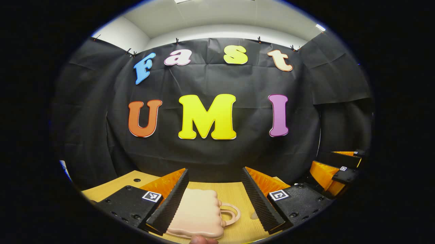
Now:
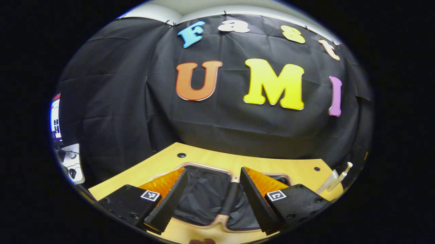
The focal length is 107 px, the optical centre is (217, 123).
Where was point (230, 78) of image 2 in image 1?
[168, 116]
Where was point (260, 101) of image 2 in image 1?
[192, 136]
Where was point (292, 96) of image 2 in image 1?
[222, 128]
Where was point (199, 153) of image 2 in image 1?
[151, 180]
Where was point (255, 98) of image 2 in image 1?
[187, 134]
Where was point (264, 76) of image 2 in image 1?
[195, 111]
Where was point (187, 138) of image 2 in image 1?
[142, 167]
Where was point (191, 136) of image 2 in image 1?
[144, 166]
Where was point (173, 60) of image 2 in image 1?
[127, 97]
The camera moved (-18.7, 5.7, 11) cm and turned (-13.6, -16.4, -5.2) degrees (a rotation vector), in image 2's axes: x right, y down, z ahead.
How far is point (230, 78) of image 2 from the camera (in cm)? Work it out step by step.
Match in image 1: (168, 116)
Lens distortion: too large to triangulate
Estimated depth: about 53.4 cm
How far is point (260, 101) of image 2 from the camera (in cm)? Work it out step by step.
Match in image 1: (192, 136)
Lens distortion: too large to triangulate
Estimated depth: about 50.3 cm
